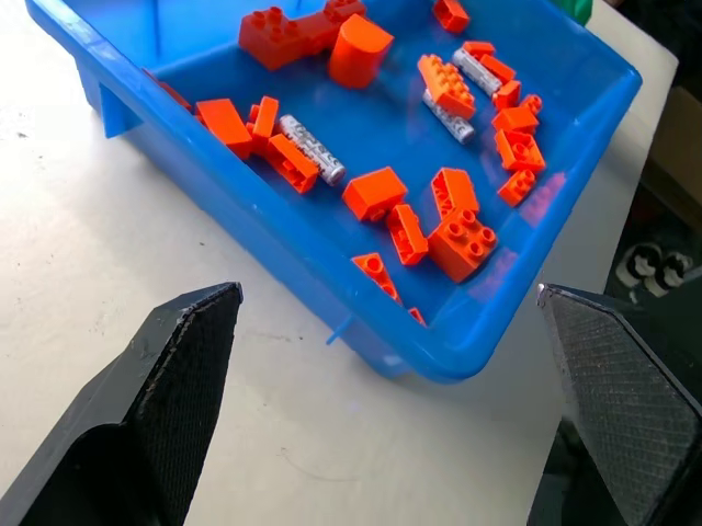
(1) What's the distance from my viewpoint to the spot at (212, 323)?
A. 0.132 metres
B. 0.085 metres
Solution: B
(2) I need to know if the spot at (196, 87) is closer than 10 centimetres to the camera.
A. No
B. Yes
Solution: A
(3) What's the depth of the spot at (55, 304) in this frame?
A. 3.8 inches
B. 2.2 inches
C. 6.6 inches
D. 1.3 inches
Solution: C
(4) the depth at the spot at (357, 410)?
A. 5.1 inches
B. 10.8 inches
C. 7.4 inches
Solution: C
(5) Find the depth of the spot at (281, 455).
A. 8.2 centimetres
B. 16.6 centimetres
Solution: B
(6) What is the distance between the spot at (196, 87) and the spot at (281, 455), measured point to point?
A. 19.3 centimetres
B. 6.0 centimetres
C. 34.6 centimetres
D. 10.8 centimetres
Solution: A
